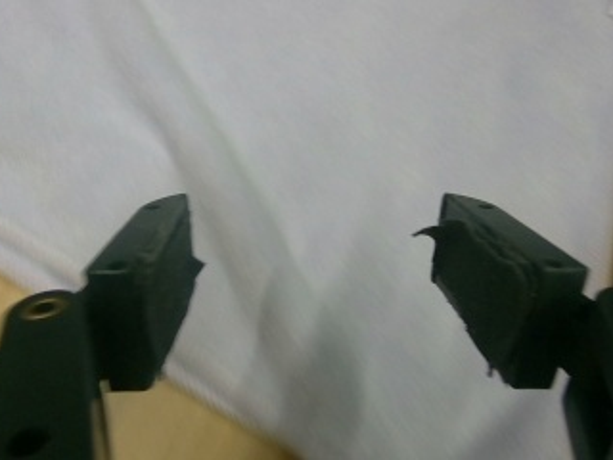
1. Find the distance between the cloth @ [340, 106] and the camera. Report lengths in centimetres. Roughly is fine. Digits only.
20
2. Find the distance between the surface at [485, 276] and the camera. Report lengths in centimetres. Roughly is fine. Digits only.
9
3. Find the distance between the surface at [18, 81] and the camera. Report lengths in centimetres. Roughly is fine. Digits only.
19
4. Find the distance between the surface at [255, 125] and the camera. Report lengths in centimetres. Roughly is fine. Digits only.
19
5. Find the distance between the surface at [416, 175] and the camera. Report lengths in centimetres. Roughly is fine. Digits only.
18
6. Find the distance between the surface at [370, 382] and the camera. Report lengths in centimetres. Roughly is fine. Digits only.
14
